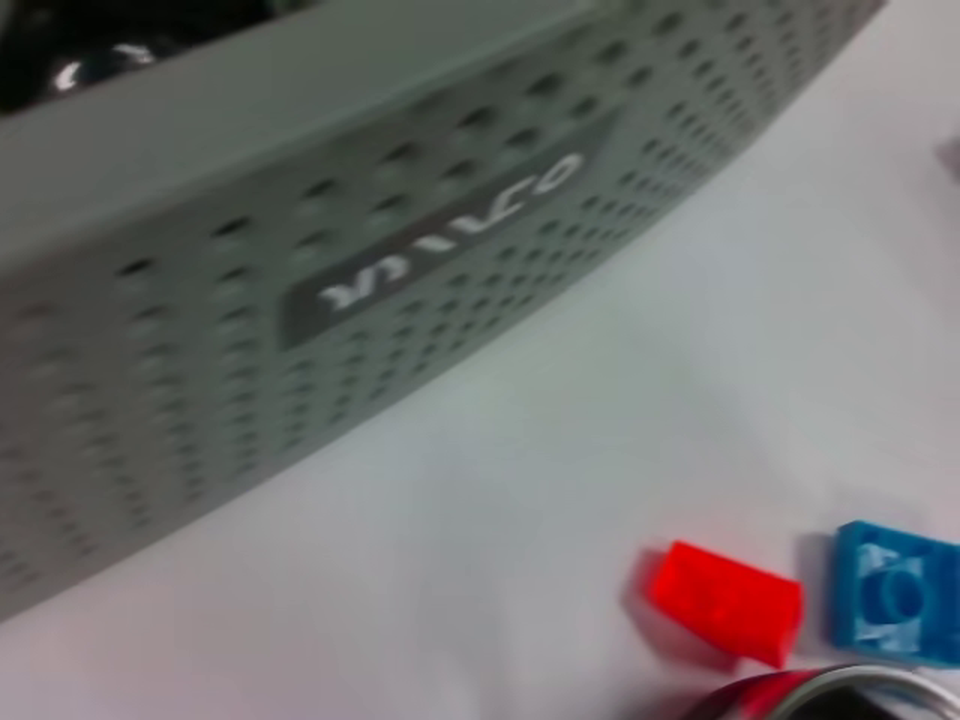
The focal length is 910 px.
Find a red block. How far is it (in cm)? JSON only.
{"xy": [738, 606], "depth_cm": 22.1}
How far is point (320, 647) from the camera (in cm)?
21.2
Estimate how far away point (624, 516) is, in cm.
24.0
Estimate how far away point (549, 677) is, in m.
0.221
